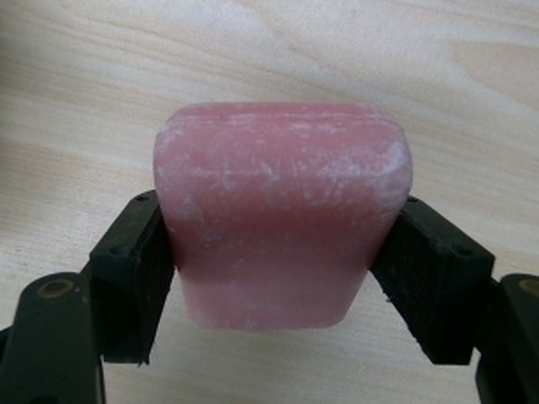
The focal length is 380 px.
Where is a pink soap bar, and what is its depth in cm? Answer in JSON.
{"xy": [283, 174], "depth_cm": 7.4}
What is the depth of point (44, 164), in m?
0.144
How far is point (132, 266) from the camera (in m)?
0.068
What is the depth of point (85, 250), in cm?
14.8
